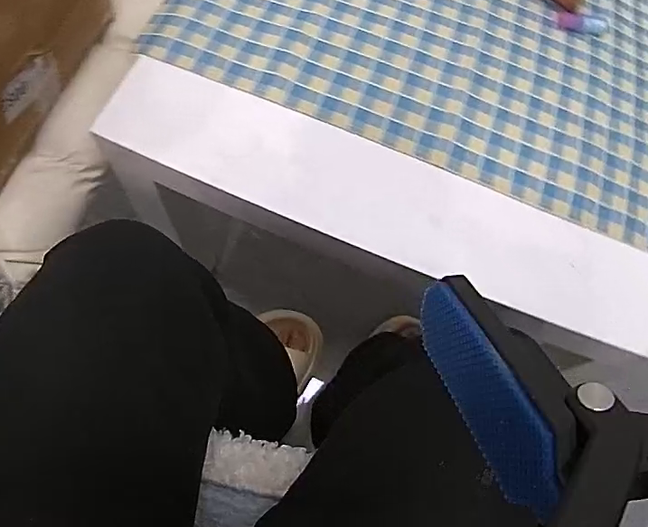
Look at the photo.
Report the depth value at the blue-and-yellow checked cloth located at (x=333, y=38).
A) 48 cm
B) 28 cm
A
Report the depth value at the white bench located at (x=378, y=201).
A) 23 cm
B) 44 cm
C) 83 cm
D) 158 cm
B
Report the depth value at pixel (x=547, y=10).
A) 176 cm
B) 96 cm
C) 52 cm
C
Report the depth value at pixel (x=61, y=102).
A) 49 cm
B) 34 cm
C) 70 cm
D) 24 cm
A
